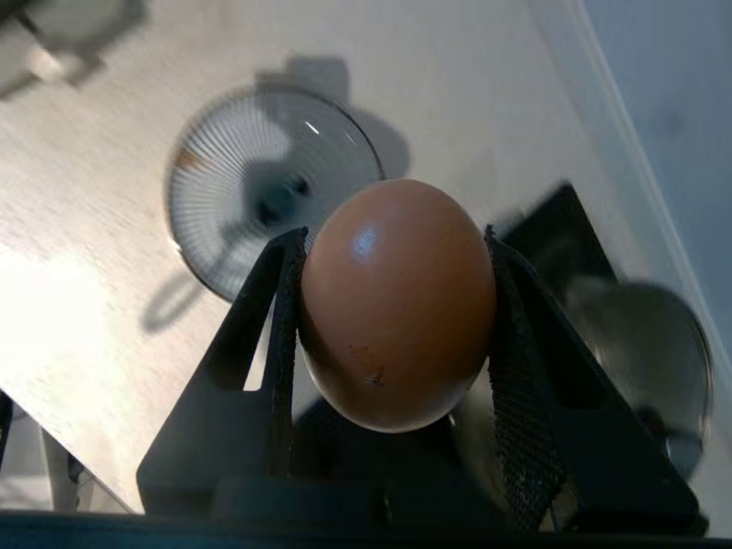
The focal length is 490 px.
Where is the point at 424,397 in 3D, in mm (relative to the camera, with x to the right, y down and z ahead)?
(13, 28, 112)

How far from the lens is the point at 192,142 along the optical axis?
0.37 m

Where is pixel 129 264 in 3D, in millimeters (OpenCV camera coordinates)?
(-181, -8, 365)

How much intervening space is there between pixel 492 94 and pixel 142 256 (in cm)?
34.5

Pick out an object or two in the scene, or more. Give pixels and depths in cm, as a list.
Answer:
- striped round plate (213, 190): 37.6 cm

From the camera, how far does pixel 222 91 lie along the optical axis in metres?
0.37

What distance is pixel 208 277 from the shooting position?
0.37 meters

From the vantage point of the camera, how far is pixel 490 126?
473 millimetres

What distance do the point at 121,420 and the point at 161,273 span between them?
11.9 cm

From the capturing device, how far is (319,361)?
0.384 ft

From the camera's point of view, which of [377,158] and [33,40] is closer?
[33,40]

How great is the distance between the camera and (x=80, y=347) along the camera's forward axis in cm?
35.8

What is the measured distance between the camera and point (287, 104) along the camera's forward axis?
389 mm

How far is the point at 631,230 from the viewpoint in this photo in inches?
21.79

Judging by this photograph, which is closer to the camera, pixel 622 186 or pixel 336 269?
pixel 336 269

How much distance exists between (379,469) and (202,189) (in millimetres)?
295

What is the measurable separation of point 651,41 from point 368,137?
0.27m

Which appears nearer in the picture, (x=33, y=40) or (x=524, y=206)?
(x=33, y=40)
